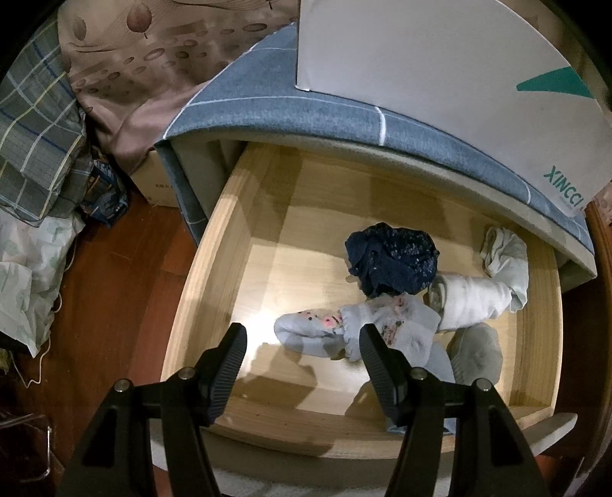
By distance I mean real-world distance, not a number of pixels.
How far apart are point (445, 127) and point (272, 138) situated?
11.5 cm

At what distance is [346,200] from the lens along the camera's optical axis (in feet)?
0.844

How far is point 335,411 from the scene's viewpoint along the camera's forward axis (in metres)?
0.180

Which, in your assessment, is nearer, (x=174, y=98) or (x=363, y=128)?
(x=363, y=128)

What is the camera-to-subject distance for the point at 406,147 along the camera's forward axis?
105mm

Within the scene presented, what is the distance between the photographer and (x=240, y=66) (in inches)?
5.61

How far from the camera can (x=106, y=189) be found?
19.02 inches

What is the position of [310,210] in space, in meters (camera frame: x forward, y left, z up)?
(0.248, -0.008, 0.056)

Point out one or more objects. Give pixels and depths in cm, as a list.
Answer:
- pale patterned sock (344,332): 17.3 cm
- drawer (199,275): 14.3 cm

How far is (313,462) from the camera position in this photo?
0.102 m

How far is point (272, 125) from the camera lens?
105mm

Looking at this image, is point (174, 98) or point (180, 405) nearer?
point (180, 405)

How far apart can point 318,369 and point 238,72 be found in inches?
10.27

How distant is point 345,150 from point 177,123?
10.2 cm

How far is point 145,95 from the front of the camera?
379mm

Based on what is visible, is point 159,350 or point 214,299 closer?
point 214,299

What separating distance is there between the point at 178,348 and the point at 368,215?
0.225 m

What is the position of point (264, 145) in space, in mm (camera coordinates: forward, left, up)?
(197, 36, 109)
